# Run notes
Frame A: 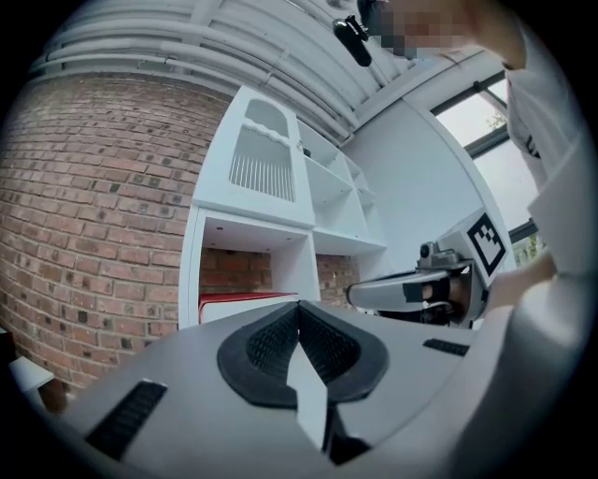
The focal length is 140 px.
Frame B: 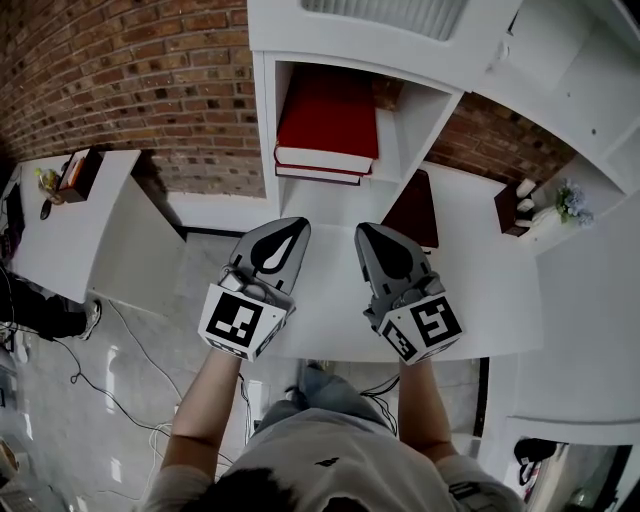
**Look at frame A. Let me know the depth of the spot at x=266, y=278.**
23.3 inches.

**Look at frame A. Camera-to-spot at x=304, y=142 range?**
29.2 inches.

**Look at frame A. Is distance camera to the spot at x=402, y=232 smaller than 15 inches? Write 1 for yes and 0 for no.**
0

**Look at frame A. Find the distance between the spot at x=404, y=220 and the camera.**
35.0 inches.

